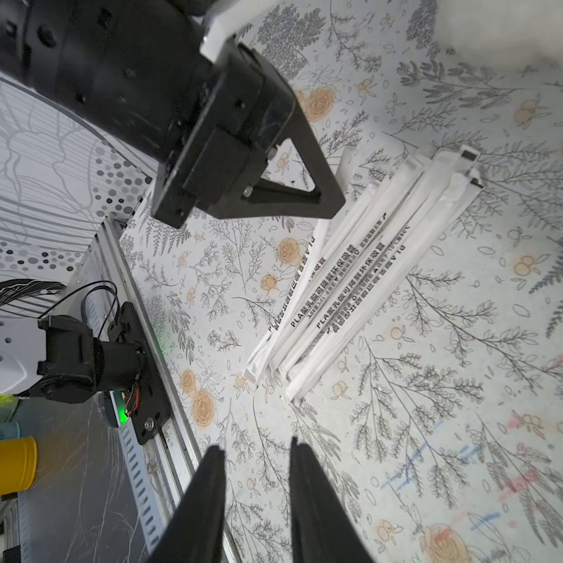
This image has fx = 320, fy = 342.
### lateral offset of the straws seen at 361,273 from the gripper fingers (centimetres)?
I'd say 8.9 centimetres to the right.

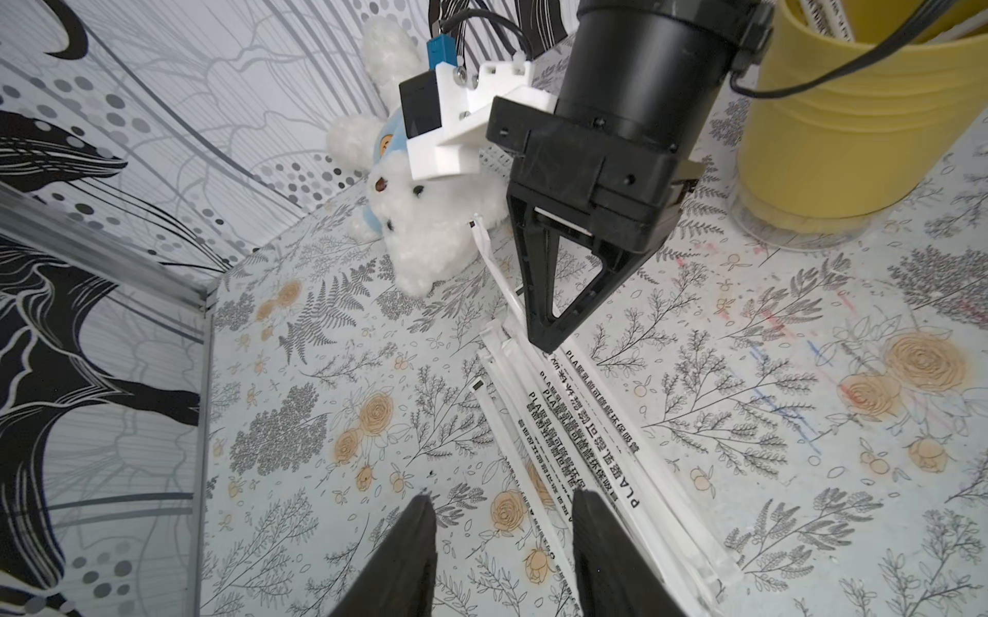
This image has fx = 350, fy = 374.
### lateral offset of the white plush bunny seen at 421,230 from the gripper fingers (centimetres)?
I'd say 7.2 centimetres to the left.

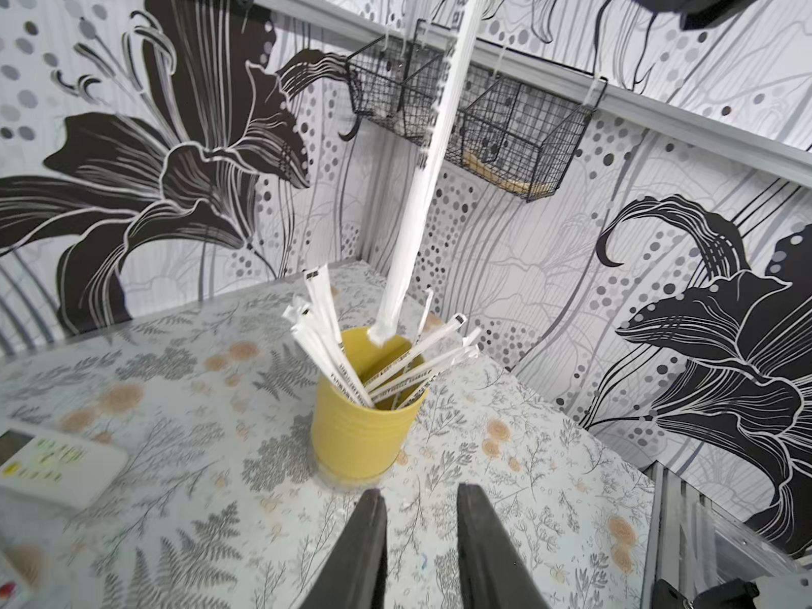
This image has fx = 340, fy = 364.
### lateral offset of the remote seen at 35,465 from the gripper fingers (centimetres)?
I'd say 35.7 centimetres to the left.

